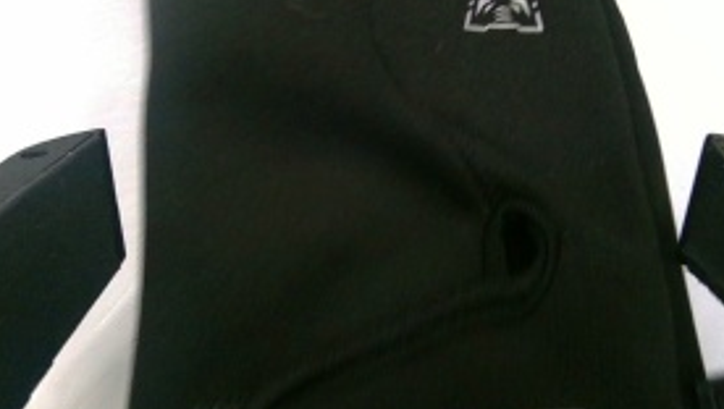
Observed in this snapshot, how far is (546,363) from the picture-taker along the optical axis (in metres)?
0.076

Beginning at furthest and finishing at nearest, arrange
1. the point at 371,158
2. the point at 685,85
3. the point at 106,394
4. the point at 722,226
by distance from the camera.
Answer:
the point at 685,85 → the point at 106,394 → the point at 371,158 → the point at 722,226

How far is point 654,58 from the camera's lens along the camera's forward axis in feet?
0.472

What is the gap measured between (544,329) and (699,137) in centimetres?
9.2

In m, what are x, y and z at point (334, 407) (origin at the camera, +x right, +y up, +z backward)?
(-0.003, -0.025, -0.073)

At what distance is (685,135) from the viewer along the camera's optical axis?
0.139 m

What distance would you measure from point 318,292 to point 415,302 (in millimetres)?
13

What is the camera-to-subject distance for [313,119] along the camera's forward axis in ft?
0.294

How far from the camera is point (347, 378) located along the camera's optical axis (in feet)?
0.244

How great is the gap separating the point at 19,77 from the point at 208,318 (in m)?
0.093

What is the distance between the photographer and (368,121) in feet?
0.293

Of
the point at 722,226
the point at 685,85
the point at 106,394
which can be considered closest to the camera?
the point at 722,226

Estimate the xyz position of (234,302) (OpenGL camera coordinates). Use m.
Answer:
(-0.017, -0.013, -0.079)

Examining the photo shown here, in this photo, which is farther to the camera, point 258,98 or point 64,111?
point 64,111

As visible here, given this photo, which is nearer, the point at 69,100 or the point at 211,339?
the point at 211,339

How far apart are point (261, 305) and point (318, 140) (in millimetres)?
27

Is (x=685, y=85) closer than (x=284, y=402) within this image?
No

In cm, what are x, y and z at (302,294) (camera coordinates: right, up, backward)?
(-0.8, -1.2, -7.9)

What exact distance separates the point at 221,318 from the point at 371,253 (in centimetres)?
2.2

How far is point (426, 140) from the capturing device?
3.48 inches

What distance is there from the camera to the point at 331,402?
73 millimetres

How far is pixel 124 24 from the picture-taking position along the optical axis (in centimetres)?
13.8
